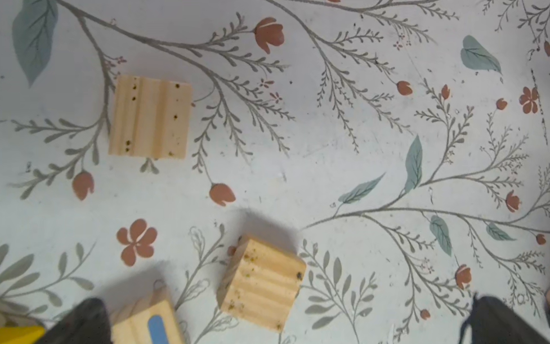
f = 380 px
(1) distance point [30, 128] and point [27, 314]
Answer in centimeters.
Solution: The direct distance between point [30, 128] and point [27, 314] works out to 6.8 centimeters.
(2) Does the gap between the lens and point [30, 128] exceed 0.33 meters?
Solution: No
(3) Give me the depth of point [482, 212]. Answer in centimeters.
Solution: The distance from the camera to point [482, 212] is 22.3 centimeters.
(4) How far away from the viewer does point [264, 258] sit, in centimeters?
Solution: Point [264, 258] sits 17.4 centimeters from the camera.
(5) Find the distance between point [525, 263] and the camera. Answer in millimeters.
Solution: Point [525, 263] lies at roughly 235 millimeters from the camera.
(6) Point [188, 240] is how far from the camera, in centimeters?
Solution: Point [188, 240] is at a depth of 17.9 centimeters.
